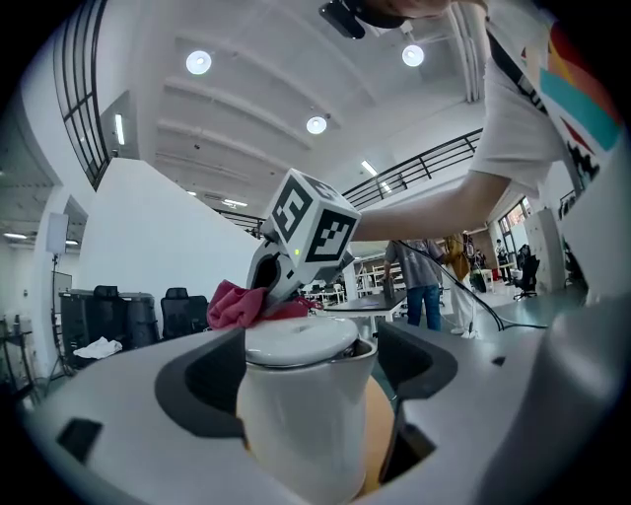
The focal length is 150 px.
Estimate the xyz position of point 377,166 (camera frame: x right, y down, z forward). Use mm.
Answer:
(2768, -3917, 5857)

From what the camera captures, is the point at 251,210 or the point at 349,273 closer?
the point at 349,273

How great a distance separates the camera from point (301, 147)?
5.520m

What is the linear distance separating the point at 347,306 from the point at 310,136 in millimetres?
6294

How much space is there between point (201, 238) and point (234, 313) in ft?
10.783

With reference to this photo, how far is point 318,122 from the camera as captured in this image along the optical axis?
3311 mm

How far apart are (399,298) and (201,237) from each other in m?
3.547

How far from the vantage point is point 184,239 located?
2314 millimetres

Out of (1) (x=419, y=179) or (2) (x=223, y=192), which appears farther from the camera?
(2) (x=223, y=192)

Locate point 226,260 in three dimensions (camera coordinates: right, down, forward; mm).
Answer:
(-1879, 157, 2882)

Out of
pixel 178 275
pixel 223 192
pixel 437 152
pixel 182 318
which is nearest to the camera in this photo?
pixel 182 318

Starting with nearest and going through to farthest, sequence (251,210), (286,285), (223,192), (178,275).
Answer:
(286,285) → (178,275) → (223,192) → (251,210)

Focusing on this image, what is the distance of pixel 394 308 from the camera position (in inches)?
51.87

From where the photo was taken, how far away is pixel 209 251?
265.2 cm

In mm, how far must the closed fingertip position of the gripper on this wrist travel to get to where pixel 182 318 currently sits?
2678

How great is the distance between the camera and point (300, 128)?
4.648m

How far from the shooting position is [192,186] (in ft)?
18.989

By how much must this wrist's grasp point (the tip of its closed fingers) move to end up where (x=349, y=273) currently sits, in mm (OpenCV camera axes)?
(1042, 571, 4384)

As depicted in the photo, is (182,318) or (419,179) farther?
(419,179)

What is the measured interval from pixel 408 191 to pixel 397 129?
2.892 meters

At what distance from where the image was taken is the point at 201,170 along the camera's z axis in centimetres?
518.5

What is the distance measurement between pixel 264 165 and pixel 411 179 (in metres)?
5.889

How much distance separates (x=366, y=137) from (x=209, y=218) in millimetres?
5622

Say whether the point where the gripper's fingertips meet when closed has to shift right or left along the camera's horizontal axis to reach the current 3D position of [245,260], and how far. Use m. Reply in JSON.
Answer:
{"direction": "left", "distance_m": 1.595}

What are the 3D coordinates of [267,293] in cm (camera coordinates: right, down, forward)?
(-6.6, 5.6, 19.8)

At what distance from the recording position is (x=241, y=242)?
10.703 ft

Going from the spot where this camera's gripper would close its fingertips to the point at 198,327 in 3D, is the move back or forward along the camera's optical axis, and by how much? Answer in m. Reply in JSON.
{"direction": "forward", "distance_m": 1.573}
